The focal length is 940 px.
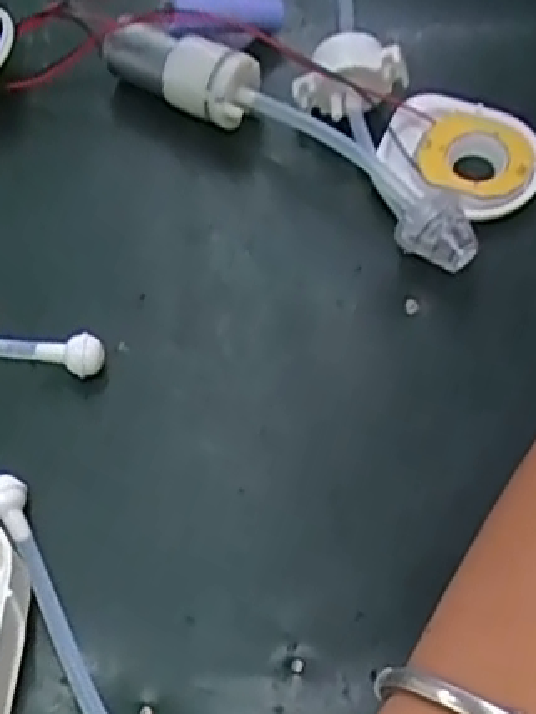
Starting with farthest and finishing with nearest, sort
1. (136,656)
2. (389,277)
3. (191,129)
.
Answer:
(191,129), (389,277), (136,656)

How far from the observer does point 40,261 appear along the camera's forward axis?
0.341 m

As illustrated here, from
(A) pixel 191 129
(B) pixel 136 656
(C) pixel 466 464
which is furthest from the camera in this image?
(A) pixel 191 129

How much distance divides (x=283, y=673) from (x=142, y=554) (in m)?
0.056

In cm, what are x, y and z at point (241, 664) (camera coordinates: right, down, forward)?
(-0.8, 9.0, 26.8)

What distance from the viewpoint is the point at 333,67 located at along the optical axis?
34.5cm

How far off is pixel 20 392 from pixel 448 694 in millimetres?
173

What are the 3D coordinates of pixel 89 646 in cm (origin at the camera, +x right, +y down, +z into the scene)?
(-5.2, 8.5, 26.7)

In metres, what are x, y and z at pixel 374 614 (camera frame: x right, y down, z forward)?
(0.031, 0.076, 0.272)

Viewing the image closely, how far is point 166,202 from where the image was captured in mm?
355

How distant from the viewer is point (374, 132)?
0.348 meters

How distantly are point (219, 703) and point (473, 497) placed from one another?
98mm

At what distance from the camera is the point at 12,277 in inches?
13.33

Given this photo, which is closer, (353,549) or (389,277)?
(353,549)

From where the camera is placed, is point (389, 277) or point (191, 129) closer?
point (389, 277)

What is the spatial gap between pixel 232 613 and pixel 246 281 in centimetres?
11.8

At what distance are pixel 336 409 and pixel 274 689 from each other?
0.306ft

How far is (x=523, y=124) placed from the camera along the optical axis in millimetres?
346

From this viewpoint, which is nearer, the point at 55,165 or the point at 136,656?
the point at 136,656

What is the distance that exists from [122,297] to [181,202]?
0.045 metres

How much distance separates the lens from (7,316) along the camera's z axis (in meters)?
0.329

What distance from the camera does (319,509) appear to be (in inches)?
11.51

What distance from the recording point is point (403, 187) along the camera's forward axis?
335 mm
